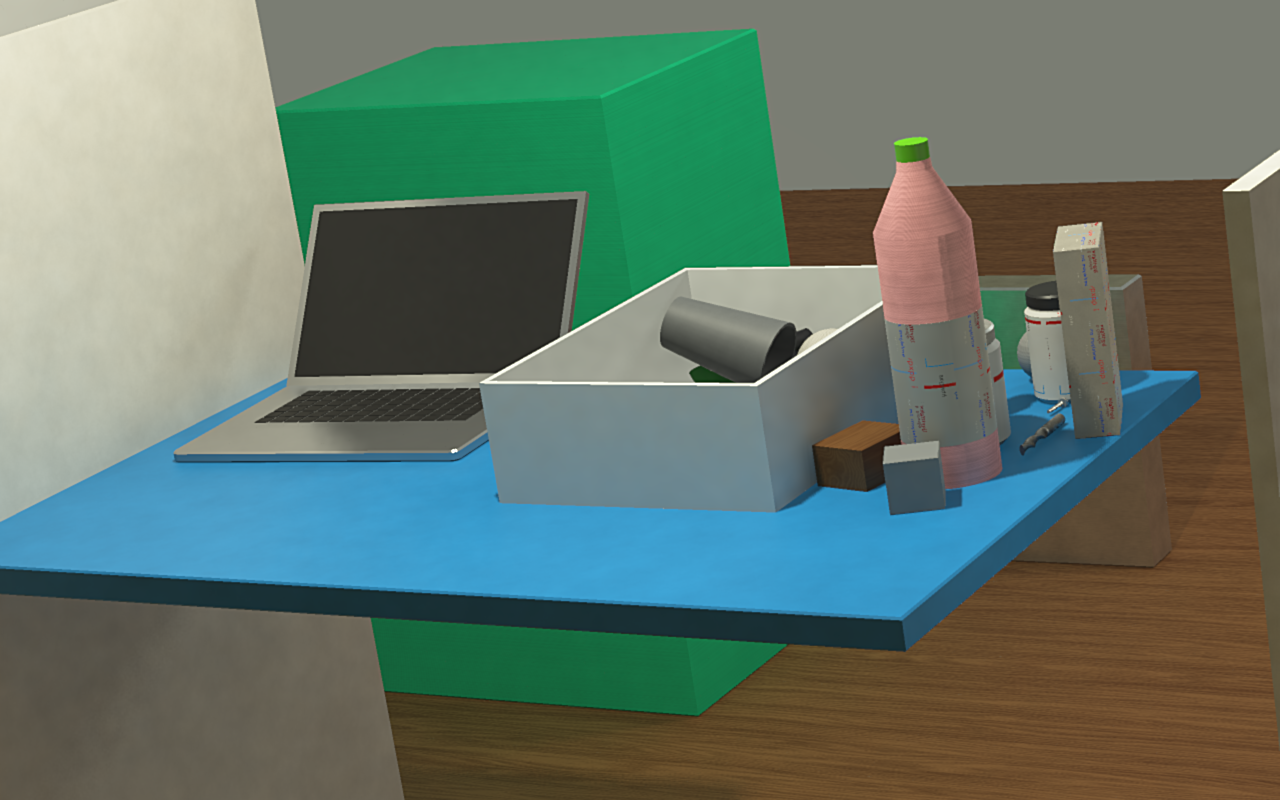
Out of the block at column 855, row 456 and pixel column 408, row 637, which is closer in?
1) the block at column 855, row 456
2) pixel column 408, row 637
=> 1)
Out of the laptop at column 410, row 327 and the bottle at column 936, row 320, which is closer in?
1) the laptop
2) the bottle
=> 2)
Out of pixel column 354, row 229 and pixel column 1109, row 373, which is closer in?
1) pixel column 1109, row 373
2) pixel column 354, row 229
=> 1)
Out of pixel column 485, row 304 and pixel column 586, row 259, which is closer in?
1) pixel column 586, row 259
2) pixel column 485, row 304
=> 2)
Out of pixel column 754, row 258 and pixel column 561, row 237, which is closer in?
1) pixel column 561, row 237
2) pixel column 754, row 258
=> 1)
Between the laptop at column 410, row 327 and the bottle at column 936, row 320, what's the distance?
1) 3 feet
2) 6 feet
=> 1)
